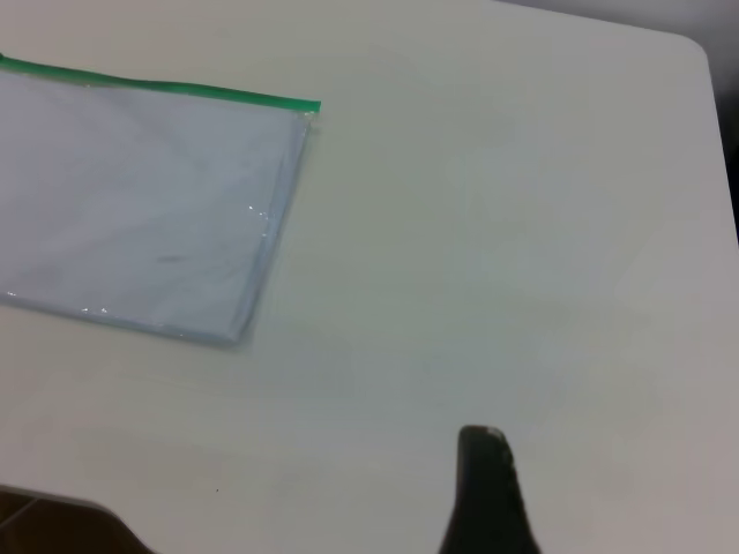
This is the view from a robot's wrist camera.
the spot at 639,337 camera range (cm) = 53
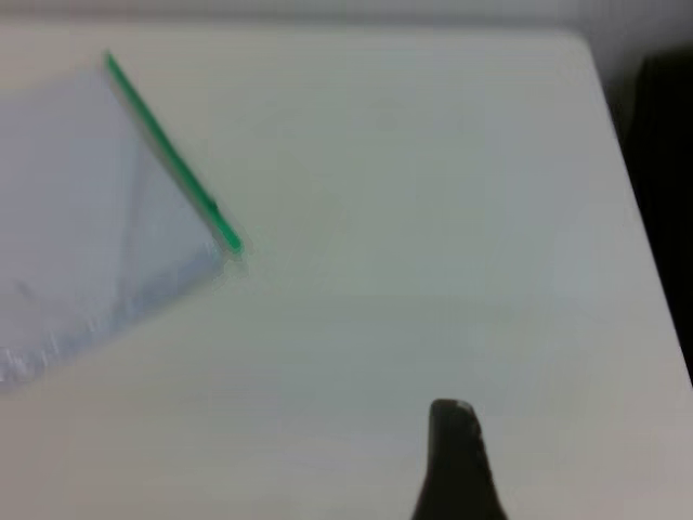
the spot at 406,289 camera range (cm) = 56
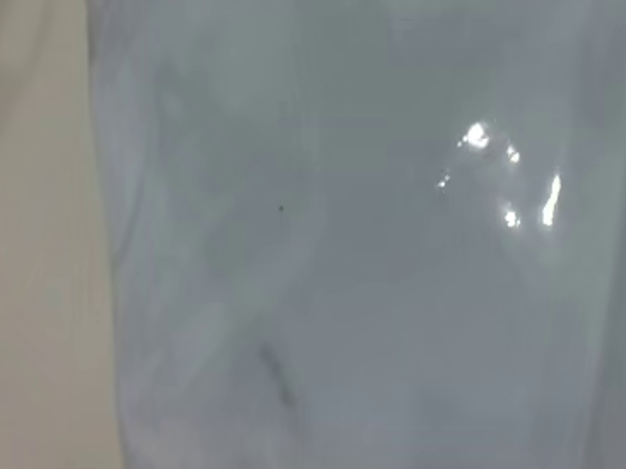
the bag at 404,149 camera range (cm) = 20
